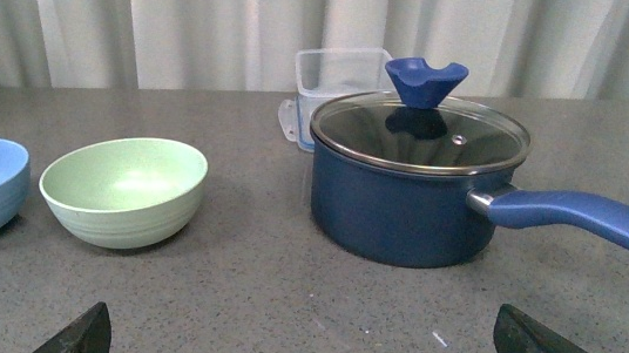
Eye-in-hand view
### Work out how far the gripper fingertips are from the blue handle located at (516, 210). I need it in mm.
The fingertips are 248 mm from the blue handle located at (516, 210).

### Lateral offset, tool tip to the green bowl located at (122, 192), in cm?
For the green bowl located at (122, 192): 13.3 cm left.

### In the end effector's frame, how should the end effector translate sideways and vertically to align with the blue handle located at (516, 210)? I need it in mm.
The in-plane displacement from the gripper axis to the blue handle located at (516, 210) amounts to 156 mm right and 76 mm down.

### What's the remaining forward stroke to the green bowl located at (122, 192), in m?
About 0.311 m along the axis.

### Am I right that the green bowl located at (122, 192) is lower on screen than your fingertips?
No.

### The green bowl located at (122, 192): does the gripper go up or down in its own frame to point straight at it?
To aim directly at the green bowl located at (122, 192), the end effector must shift, in its own frame, down.

